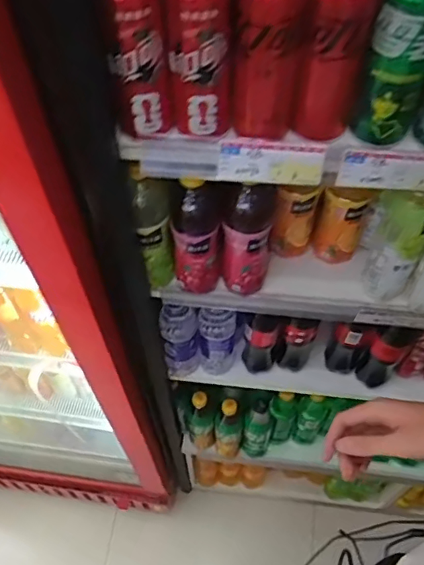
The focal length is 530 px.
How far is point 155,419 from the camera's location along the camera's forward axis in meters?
1.048

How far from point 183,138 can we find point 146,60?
0.273ft

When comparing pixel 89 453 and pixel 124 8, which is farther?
pixel 89 453

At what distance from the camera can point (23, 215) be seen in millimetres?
527

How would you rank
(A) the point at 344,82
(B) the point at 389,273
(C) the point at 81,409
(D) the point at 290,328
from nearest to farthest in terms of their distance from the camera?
(A) the point at 344,82 < (B) the point at 389,273 < (D) the point at 290,328 < (C) the point at 81,409

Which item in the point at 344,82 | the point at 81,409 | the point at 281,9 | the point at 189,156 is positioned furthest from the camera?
the point at 81,409

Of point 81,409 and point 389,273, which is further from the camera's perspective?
point 81,409

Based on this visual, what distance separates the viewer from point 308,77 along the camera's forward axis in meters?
0.515

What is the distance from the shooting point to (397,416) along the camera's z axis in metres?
0.525

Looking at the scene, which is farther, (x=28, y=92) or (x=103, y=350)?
(x=103, y=350)

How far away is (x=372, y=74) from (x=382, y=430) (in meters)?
0.337

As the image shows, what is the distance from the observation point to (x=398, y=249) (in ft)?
2.192

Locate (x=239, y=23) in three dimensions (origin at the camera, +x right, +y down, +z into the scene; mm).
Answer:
(21, -211, 490)

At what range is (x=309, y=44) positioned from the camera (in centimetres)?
49.2

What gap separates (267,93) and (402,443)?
357mm

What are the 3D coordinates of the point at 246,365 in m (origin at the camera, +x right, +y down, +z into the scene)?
(0.063, 0.156, 0.977)

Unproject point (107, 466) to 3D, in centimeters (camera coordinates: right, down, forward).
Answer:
(-29.1, 51.0, 139.7)

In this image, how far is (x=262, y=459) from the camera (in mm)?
1210

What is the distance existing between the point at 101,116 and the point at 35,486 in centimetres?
123.3

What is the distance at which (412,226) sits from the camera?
25.16 inches

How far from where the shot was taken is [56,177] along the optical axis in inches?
20.89

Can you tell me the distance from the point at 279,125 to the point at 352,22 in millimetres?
109

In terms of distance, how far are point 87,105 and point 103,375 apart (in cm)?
39.9
